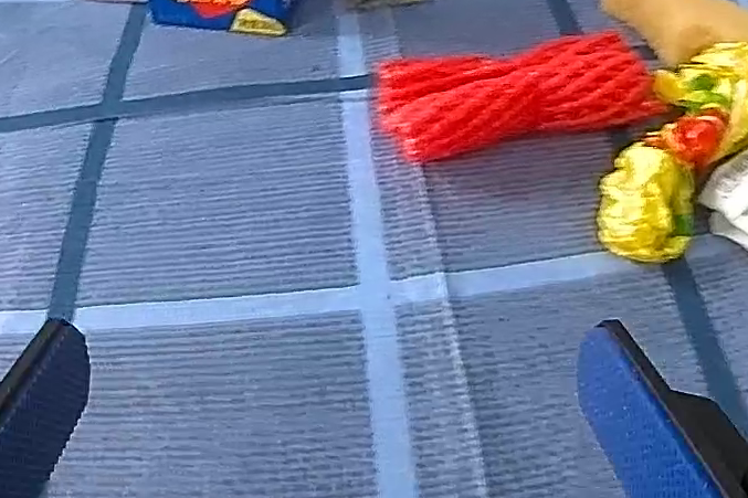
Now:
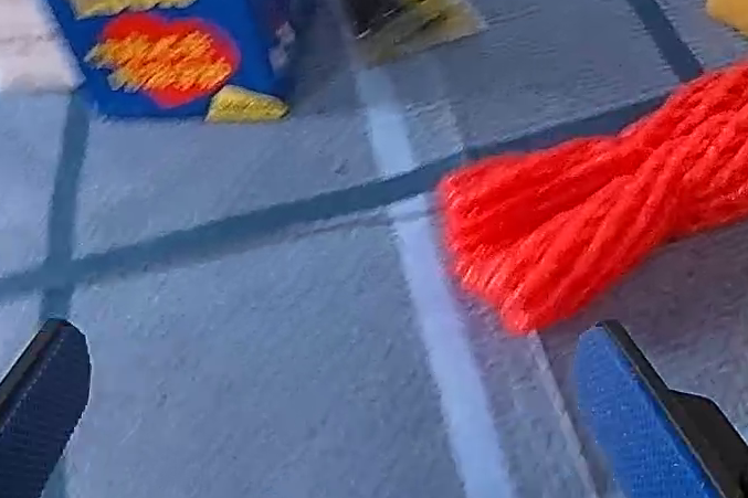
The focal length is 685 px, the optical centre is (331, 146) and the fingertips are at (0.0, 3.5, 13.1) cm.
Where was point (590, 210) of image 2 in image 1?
[469, 92]
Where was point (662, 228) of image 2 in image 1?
[521, 116]
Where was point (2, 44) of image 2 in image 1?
out of view
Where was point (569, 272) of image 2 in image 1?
[448, 129]
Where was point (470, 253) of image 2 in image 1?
[383, 109]
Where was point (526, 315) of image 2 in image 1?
[414, 154]
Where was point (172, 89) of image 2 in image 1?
[210, 4]
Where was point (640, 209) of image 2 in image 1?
[505, 98]
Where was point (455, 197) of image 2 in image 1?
[380, 76]
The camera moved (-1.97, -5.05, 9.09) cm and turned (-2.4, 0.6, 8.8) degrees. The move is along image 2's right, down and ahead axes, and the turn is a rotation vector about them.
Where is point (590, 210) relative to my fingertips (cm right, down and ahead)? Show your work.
Match in image 1: (469, 92)
Lens distortion: small
Without the rotation = (469, 92) rotated by (2.4, -0.6, -8.8) degrees = (450, 43)
Disparity in y = 43 - 210 = -167 px
Pixels from centre = 43 - 146 = -103 px
Depth = (focal length × move down - pixels from centre × move ahead) / disparity = (685 × (-5.05) - (-103) × 9.09) / (-167) = (-3459.25 - (-936.27)) / (-167) = -2522.98 / (-167) = 15.1 cm
Right of the camera ≈ 6.0 cm
Down from the camera ≈ 1.5 cm
Offset = (right, down, depth) - fingertips = (6.0, 1.5, 15.1) - (0.0, 3.5, 13.1) = (6.0, -2.0, 2.0) cm
Is that point where the fingertips would close? no
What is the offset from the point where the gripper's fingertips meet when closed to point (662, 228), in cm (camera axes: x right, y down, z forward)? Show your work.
Match in image 1: (521, 116)
Lens distortion: large, but it has little effect on this depth
Without the rotation = (521, 116) rotated by (2.4, -0.6, -8.8) degrees = (505, 59)
Disparity in y = 59 - 228 = -169 px
Pixels from centre = 59 - 146 = -87 px
Depth = (focal length × move down - pixels from centre × move ahead) / disparity = (685 × (-5.05) - (-87) × 9.09) / (-169) = (-3459.25 - (-790.83)) / (-169) = -2668.42 / (-169) = 15.8 cm
Right of the camera ≈ 8.4 cm
Down from the camera ≈ 2.1 cm
Offset = (right, down, depth) - fingertips = (8.4, 2.1, 15.8) - (0.0, 3.5, 13.1) = (8.4, -1.4, 2.7) cm
Is that point where the fingertips would close? no
